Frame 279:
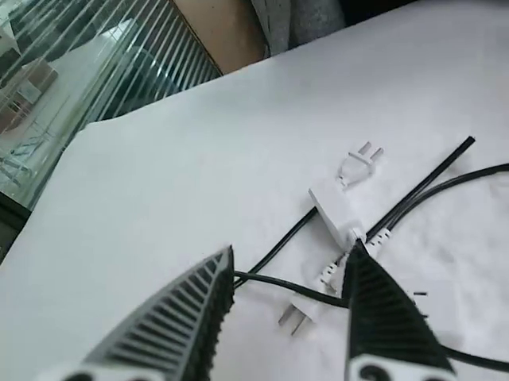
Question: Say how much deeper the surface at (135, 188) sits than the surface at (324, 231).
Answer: Just about 15.1 cm.

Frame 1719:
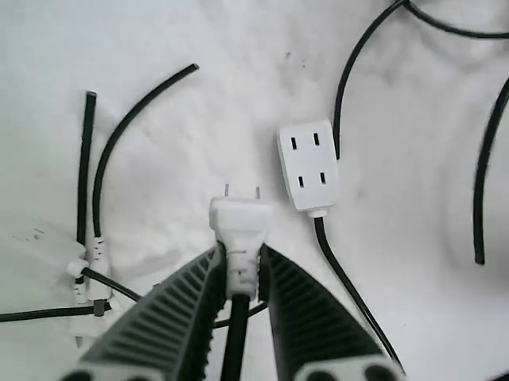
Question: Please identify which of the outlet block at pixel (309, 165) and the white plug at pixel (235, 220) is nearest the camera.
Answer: The white plug is nearer.

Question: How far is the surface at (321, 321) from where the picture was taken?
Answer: 9.3 cm or so.

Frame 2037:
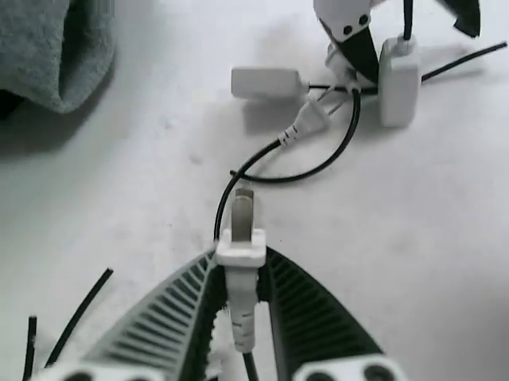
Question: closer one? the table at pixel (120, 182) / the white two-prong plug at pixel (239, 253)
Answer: The white two-prong plug, by the look of it.

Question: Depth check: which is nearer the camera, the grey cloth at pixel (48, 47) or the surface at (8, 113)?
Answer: The closer one is the grey cloth at pixel (48, 47).

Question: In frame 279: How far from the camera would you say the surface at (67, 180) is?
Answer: Looks like 51.0 cm.

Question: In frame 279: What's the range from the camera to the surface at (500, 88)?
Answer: The surface at (500, 88) sits about 27.2 cm away.

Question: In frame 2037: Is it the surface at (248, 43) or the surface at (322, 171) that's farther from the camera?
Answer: That would be the surface at (248, 43).

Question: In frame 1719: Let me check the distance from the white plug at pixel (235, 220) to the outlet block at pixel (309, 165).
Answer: Roughly 9.6 cm in a straight line.

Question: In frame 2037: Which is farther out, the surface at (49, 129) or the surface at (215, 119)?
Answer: The surface at (49, 129) is the farther one.

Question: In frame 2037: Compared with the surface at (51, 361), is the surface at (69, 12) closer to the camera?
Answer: nope

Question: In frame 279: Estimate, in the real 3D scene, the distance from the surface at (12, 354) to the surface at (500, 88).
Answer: 47.9 cm or so.

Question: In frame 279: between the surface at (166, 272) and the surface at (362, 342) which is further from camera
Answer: I'd go with the surface at (166, 272).

